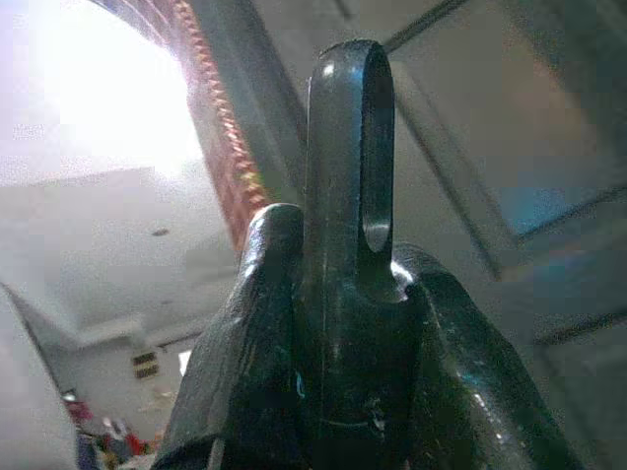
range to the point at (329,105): 6 cm
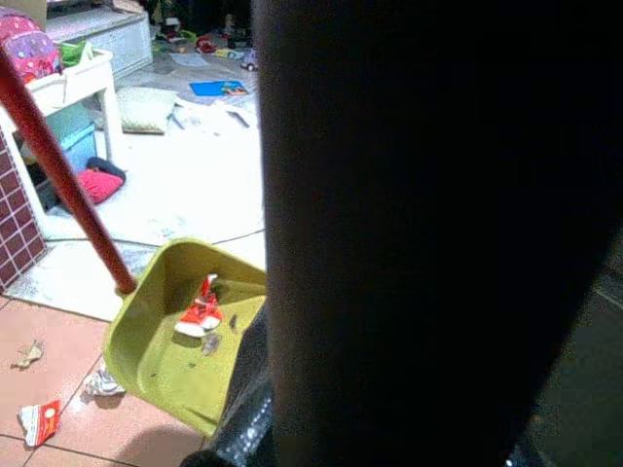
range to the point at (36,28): 104 cm
